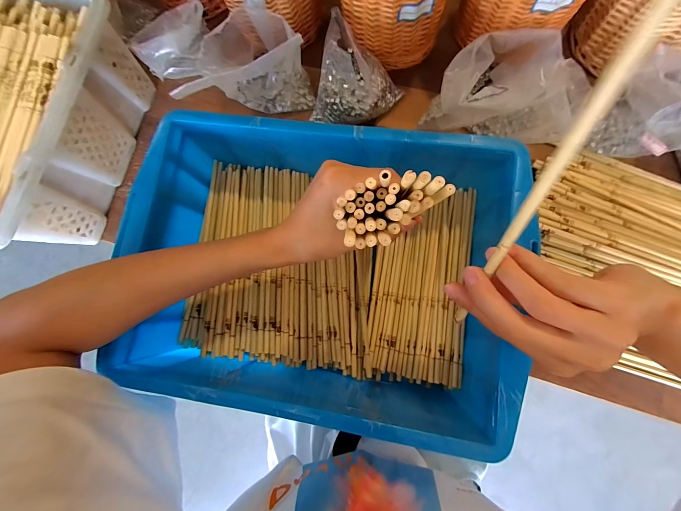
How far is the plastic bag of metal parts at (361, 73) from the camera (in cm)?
41.8
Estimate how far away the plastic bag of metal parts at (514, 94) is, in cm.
39.5
